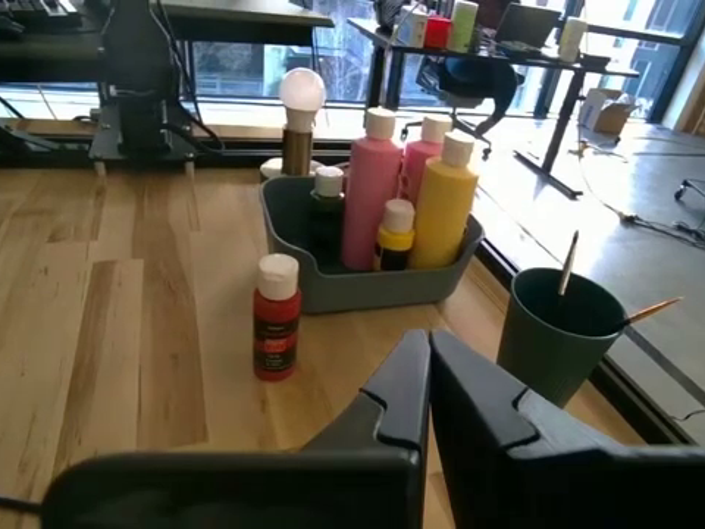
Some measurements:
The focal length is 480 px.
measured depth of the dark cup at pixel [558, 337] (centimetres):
31.0
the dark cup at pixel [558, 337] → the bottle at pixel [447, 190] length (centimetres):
16.9
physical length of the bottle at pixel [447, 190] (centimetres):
12.9
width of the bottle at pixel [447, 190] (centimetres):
5.0
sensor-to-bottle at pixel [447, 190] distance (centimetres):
42.1
